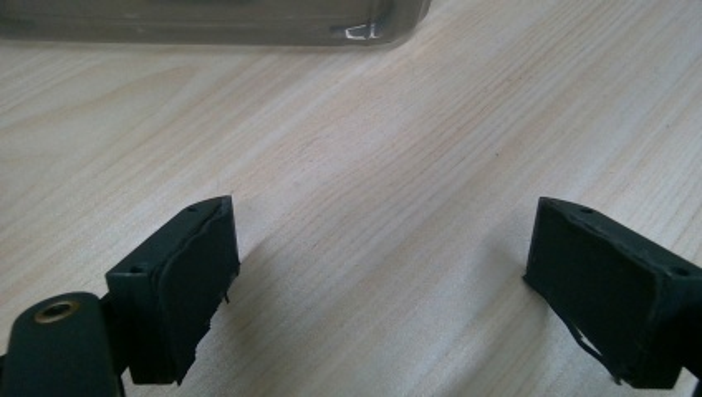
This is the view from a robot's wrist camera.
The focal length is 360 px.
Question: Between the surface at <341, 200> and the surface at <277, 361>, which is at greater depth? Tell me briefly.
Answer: The farther one is the surface at <341, 200>.

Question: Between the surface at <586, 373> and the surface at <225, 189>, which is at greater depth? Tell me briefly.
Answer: The farther one is the surface at <225, 189>.

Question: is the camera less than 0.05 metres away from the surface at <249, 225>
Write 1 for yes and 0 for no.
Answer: 0

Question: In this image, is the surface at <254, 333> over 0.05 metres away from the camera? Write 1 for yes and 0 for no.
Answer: 1

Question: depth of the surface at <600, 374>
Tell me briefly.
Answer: About 0.090 metres.

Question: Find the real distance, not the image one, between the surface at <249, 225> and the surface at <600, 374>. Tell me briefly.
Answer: Best guess: 0.102 metres.

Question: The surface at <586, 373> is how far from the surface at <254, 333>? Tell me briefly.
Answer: ~0.086 metres

